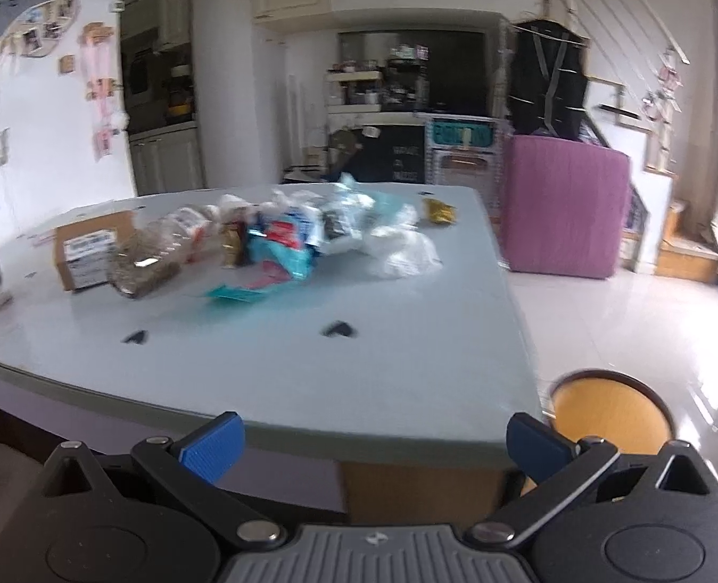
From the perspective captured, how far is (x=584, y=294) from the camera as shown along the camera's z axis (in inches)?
73.68

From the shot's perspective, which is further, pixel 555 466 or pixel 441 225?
pixel 441 225

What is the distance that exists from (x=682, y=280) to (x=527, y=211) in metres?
1.325

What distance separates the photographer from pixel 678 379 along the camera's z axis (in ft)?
4.050

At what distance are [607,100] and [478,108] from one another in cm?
77.9

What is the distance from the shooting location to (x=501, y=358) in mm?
286

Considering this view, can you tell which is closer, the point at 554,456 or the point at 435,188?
the point at 554,456

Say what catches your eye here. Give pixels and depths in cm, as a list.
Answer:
- plastic bottle [150,255]: 40.7 cm
- grey table [269,360]: 29.9 cm
- gold wrapper [439,211]: 57.4 cm
- white plastic bag [400,255]: 42.1 cm
- cardboard box [83,252]: 42.1 cm

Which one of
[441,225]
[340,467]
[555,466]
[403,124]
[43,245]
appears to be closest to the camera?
[555,466]

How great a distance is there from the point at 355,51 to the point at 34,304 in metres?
2.471

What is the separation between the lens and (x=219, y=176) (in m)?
2.401

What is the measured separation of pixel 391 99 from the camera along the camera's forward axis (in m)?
2.139

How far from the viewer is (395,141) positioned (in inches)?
86.29

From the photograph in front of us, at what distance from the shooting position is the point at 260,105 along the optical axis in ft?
7.198

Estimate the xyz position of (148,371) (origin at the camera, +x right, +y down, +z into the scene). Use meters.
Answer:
(-0.173, 0.062, 0.290)

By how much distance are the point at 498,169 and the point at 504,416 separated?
209.4 cm

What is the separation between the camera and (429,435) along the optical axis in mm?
224

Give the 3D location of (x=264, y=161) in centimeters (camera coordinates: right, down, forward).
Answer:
(-59.6, -82.2, 237.8)
